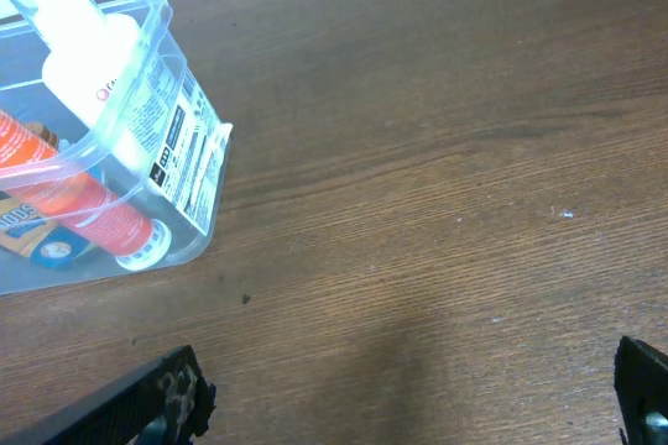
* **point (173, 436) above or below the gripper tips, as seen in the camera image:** below
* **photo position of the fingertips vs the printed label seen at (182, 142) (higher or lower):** lower
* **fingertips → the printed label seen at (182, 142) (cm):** 19.0
